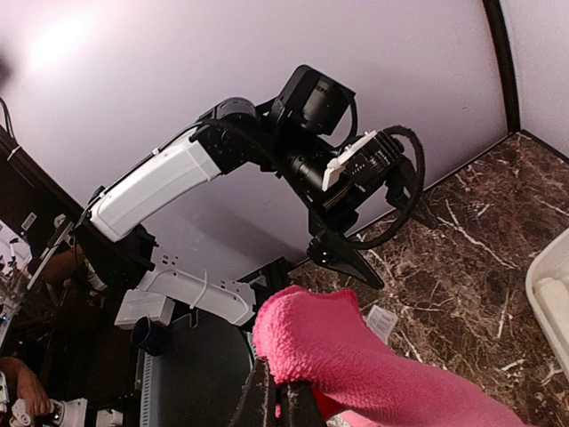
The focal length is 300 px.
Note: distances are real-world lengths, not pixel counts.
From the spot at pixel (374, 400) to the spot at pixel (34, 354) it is 375.0 centimetres.
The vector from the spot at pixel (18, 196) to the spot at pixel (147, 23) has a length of 54.2 centimetres.
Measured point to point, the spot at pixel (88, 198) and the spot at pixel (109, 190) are 31.6 centimetres apart.
